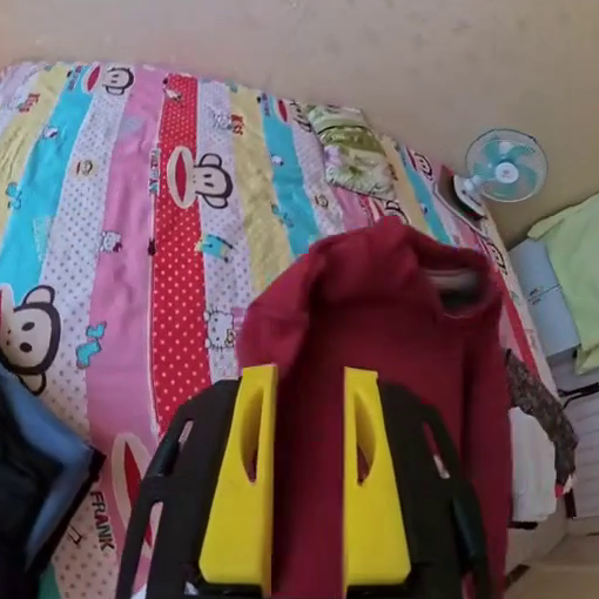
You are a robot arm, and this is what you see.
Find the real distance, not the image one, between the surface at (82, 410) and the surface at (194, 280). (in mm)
320 millimetres
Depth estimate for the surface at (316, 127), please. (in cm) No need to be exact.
113 centimetres
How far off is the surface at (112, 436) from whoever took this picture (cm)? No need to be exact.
45 centimetres
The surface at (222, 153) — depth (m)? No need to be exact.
0.86 metres
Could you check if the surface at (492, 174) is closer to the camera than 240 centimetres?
yes
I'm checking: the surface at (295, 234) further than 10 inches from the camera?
yes
